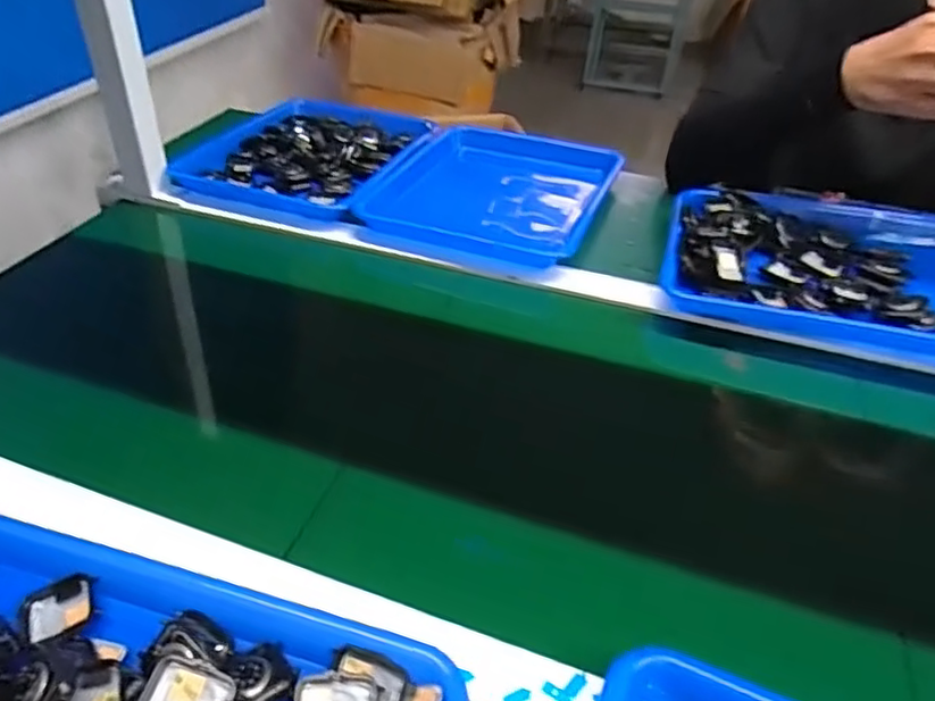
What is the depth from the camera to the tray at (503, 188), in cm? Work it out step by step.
Edge pixels: (349, 206), (581, 241)
Physical size parallel to the image plane ≈ 29.0 cm
Size in the image = √((581 − 349)² + (241 − 206)²) = 235 px
Focal length ≈ 690 px
Distance = focal length × physical size ÷ size in the image = 690 × 29.0 ÷ 235 = 85.1 cm
